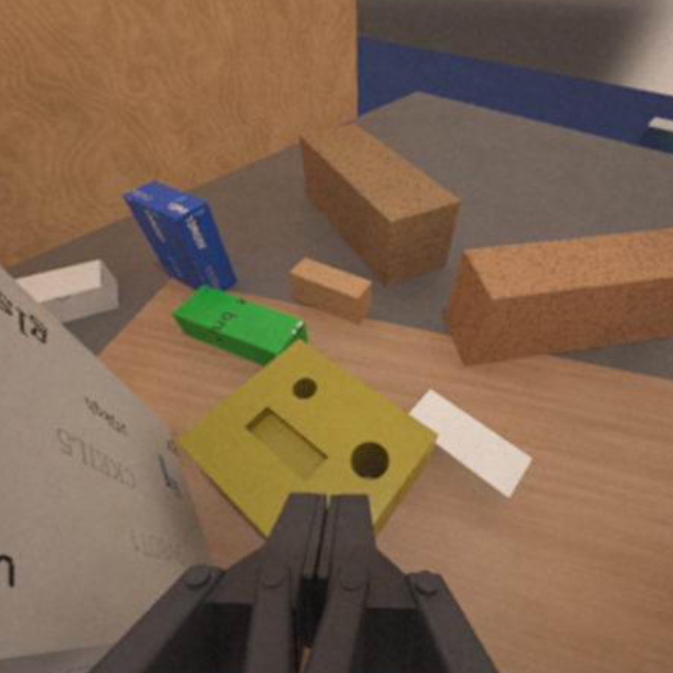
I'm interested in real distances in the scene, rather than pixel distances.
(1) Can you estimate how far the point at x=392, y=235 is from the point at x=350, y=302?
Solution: 6.0 cm.
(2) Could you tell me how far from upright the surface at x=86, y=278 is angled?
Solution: 90°.
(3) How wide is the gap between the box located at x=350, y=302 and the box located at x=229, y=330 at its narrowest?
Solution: 3.2 cm.
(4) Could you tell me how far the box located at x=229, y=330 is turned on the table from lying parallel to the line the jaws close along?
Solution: 23°.
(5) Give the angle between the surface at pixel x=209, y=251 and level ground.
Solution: 90°.
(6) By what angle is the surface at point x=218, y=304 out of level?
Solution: 0°.
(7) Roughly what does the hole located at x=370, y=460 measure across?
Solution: 1.7 cm.
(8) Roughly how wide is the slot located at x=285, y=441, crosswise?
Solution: 1.4 cm.
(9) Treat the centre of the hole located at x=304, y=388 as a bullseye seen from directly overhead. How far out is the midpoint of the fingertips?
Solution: 7.2 cm.
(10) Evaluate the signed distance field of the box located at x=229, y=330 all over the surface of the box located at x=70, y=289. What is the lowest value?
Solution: 7.1 cm.
